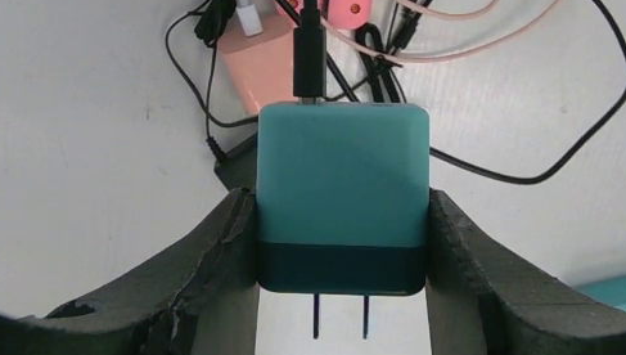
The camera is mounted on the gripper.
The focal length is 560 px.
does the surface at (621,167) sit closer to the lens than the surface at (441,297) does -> No
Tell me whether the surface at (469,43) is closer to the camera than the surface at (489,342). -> No
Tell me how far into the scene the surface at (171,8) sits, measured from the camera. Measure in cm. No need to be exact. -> Approximately 33 cm.
